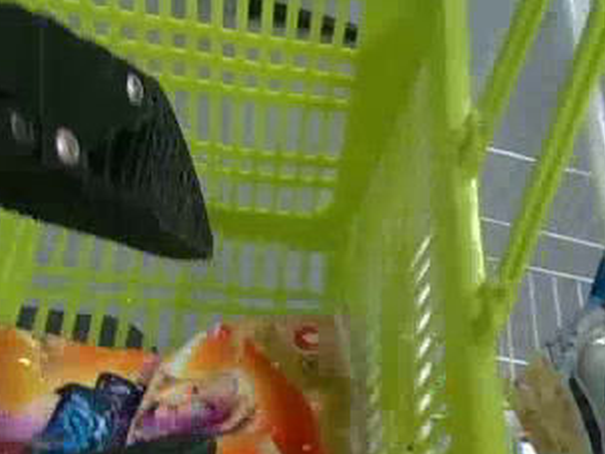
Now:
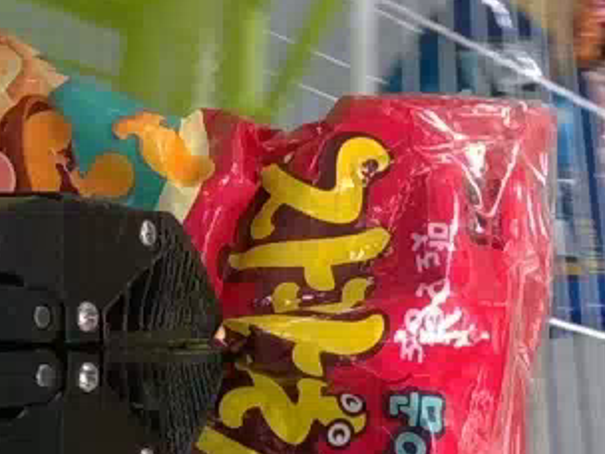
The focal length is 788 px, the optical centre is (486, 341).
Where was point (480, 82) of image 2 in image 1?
out of view
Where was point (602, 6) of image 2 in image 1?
out of view
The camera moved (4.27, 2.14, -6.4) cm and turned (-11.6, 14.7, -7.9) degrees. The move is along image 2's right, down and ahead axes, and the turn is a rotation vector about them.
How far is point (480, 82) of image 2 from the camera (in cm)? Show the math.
Match in image 1: out of view, so can't triangulate
Depth by eye ≈ 53.4 cm
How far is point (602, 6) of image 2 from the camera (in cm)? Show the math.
Match in image 1: out of view, so can't triangulate
Depth by eye ≈ 49.8 cm
